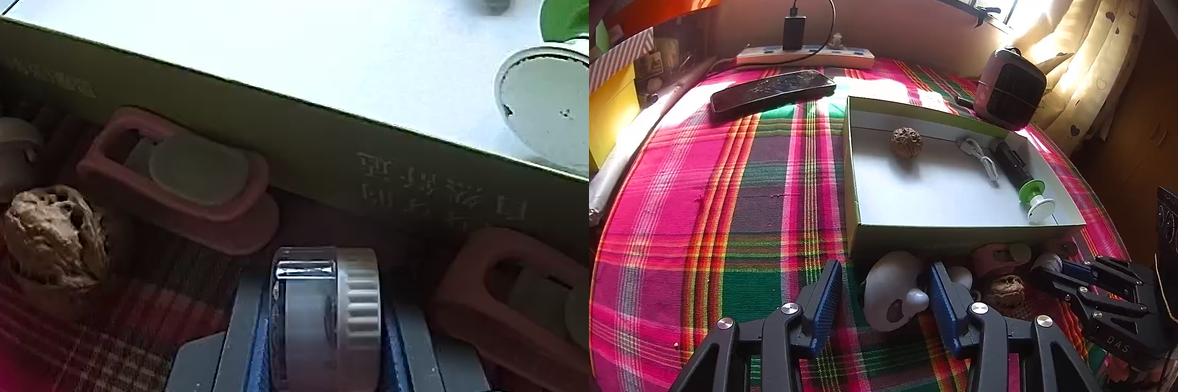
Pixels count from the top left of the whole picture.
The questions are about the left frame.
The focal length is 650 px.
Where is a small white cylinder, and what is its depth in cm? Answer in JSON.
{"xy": [324, 318], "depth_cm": 10.5}
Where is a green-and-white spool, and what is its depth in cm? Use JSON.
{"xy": [587, 72], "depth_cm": 11.8}
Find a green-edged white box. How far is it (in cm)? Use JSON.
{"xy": [158, 100], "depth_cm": 13.9}
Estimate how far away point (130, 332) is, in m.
0.13
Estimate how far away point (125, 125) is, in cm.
14.4
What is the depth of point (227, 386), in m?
0.09
